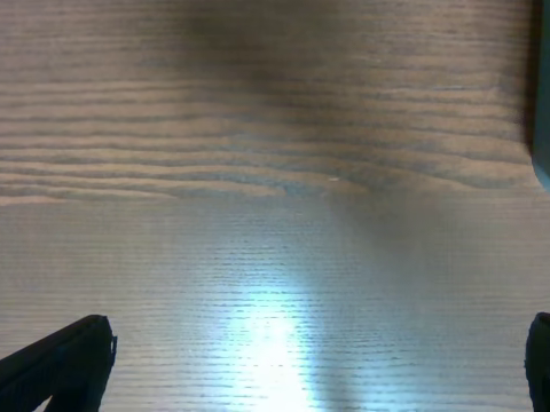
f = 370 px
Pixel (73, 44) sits 25.5 centimeters from the camera.
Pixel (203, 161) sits 26.2 centimeters from the camera.
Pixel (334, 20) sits 25.2 centimeters from the camera.
